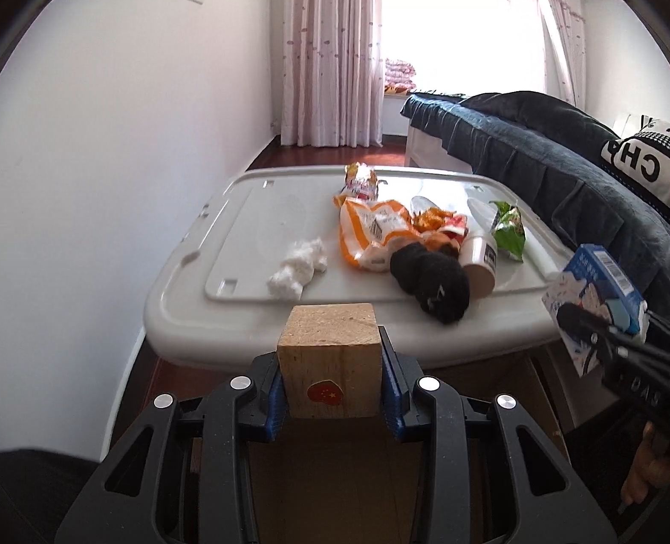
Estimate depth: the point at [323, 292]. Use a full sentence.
The distance from the camera to the point at [323, 292] comes out to 0.270 meters.

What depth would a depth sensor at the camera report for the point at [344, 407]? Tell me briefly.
The point at [344, 407] is at a depth of 0.088 meters.

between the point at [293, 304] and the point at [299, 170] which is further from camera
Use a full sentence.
Between the point at [293, 304] and the point at [299, 170], the object deeper in the scene is the point at [299, 170].

